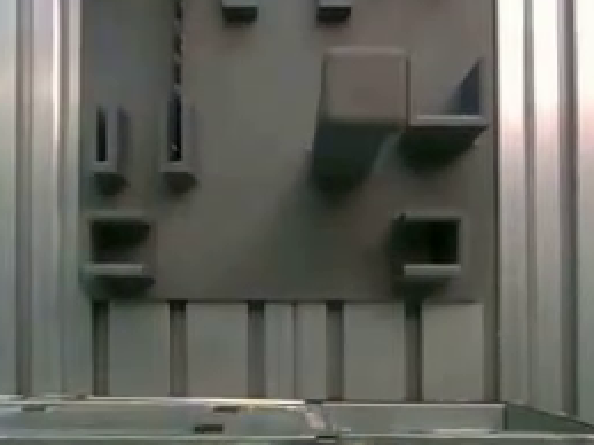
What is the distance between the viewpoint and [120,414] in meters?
0.36

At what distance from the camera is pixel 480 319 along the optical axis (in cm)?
45.8

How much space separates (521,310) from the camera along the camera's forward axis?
46.0 centimetres

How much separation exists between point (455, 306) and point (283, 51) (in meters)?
0.15

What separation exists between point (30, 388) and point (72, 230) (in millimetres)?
83

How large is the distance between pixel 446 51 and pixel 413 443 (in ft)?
0.80

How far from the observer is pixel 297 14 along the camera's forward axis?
1.533ft

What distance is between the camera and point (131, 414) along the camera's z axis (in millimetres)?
356

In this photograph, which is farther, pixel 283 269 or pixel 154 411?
pixel 283 269

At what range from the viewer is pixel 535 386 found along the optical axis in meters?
0.46

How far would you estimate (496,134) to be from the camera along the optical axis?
473 mm

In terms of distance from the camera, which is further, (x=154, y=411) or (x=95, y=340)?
(x=95, y=340)

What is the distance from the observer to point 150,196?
45.7 centimetres

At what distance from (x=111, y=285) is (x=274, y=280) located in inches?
3.18

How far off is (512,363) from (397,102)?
7.41 inches

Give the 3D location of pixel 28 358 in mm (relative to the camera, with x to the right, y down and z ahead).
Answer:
(-136, 69, 453)

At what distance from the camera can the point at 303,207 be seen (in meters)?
0.46

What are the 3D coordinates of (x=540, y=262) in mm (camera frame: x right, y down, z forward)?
(123, 21, 463)

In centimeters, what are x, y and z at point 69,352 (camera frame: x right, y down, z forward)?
(-11.5, 6.6, 45.4)

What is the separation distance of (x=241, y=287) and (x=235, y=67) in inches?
4.33
